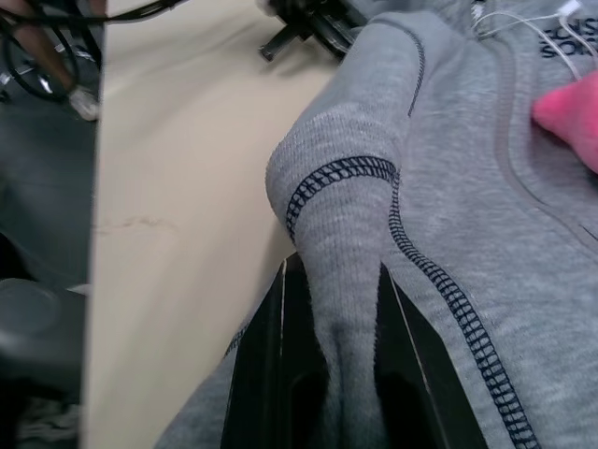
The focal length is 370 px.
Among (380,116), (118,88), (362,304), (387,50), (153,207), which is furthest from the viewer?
(118,88)

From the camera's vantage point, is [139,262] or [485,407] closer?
[485,407]

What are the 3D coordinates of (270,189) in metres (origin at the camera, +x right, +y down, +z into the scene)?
(-0.006, -0.008, 0.089)

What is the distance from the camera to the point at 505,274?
0.102m

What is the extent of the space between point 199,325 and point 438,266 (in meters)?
0.107

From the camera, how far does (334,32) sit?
267mm

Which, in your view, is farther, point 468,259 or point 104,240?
point 104,240

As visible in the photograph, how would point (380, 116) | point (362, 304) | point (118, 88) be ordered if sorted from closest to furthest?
1. point (362, 304)
2. point (380, 116)
3. point (118, 88)

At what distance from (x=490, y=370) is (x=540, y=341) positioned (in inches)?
0.69

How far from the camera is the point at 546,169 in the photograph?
0.147 meters

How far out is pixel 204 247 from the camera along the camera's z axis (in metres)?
0.190

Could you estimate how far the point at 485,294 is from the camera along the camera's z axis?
0.312ft

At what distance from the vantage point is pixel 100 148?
0.245 meters

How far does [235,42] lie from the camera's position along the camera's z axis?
30.6cm

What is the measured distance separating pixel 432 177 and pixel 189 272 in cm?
11.9

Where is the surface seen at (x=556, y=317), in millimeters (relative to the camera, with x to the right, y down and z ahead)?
(66, 24, 92)

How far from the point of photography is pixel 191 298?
17.2 cm

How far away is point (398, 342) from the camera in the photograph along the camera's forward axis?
61 millimetres

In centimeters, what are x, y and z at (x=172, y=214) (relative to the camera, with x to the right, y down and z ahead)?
(-6.8, -0.5, 20.6)

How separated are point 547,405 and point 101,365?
0.506 ft

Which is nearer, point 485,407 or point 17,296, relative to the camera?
point 485,407

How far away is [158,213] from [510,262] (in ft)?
0.566

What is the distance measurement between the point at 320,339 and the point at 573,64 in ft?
0.686
